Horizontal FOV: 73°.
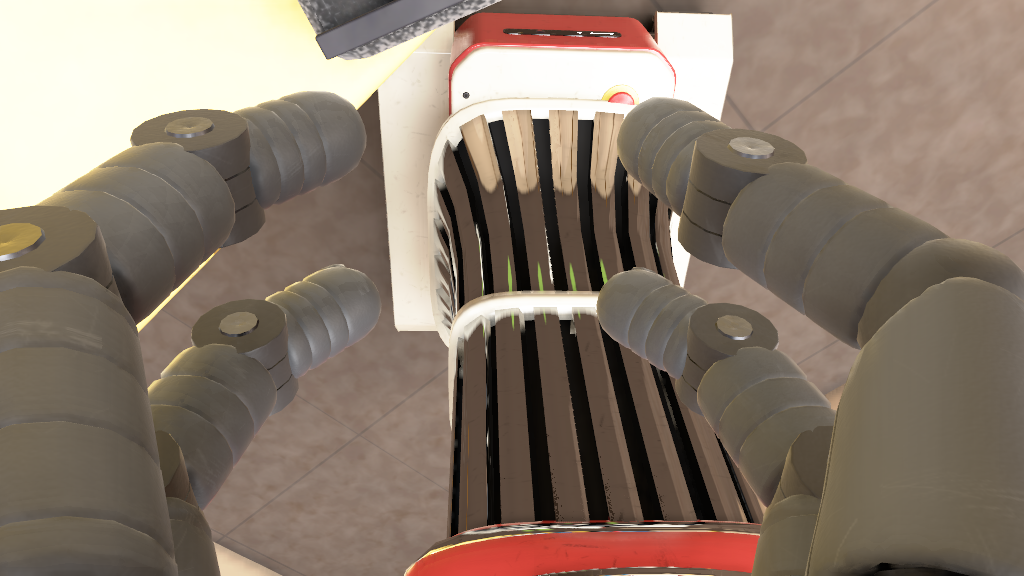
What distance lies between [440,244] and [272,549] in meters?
1.197

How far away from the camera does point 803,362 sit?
1.440 meters

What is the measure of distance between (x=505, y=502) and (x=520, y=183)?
0.430 metres

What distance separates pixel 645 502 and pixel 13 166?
0.448 metres

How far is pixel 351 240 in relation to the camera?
1233mm

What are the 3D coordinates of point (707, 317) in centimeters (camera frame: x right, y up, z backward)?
(3.6, -0.5, -13.0)

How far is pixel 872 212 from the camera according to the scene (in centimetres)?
8.6

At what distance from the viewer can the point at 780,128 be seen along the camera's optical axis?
114.0 cm

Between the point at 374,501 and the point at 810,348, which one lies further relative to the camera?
the point at 374,501

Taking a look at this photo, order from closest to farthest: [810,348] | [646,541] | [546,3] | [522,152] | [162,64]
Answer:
[162,64] < [646,541] < [522,152] < [546,3] < [810,348]

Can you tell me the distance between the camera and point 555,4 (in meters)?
1.016

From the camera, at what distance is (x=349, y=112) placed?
117mm

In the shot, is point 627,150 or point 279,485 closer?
point 627,150

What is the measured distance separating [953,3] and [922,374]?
4.040ft

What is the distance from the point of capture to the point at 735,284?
1319mm

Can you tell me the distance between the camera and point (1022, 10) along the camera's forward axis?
104.5 cm

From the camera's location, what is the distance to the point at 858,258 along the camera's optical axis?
8.4cm

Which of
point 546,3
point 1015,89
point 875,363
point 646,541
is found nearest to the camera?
point 875,363

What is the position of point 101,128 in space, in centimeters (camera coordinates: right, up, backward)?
(-21.0, 8.2, -35.7)

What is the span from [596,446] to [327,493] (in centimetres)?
125.2

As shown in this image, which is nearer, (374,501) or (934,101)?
(934,101)

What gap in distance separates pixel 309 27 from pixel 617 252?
0.475m

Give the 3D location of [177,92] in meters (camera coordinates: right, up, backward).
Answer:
(-0.167, 0.097, -0.347)
